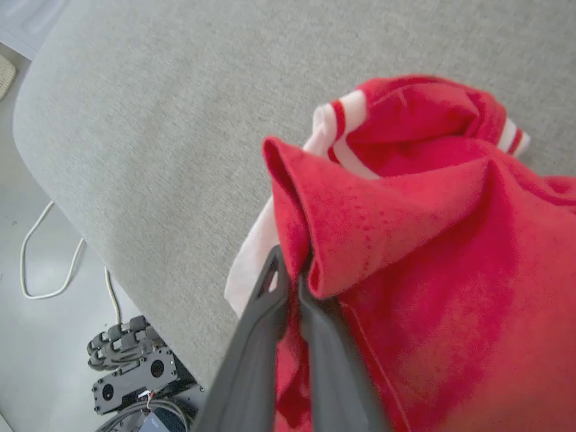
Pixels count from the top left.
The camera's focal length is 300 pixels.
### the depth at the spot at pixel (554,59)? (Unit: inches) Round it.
5

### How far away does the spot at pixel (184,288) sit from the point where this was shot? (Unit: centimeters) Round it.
19

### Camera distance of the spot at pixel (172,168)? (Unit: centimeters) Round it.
21

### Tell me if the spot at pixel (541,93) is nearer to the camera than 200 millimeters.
yes

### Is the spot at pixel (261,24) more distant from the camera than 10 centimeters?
yes

